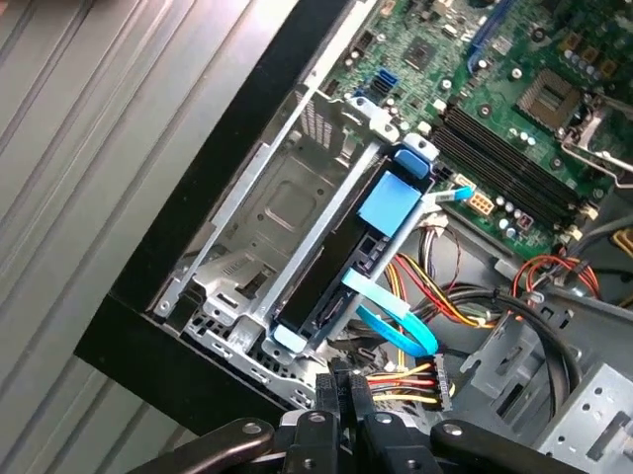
From where the picture was taken, the disk located at <330, 273> is about 19.7 cm away.
The range from the camera to pixel <617, 81> is 31.8 cm.
Between pixel <527, 202> and pixel <249, 331>, the more distant from the lens is pixel <527, 202>.
From the lens, pixel <107, 266> is about 35.6 cm away.
The distance separating the disk located at <330, 273> and pixel <617, 81> is roughly 30.6 cm.
The range from the camera to pixel <204, 383> is 18.1 cm.
The actual distance between pixel <320, 314> and pixel <527, 202> is close to 22.3 cm.
From where the picture was taken, pixel <320, 314> is about 20.0 cm away.
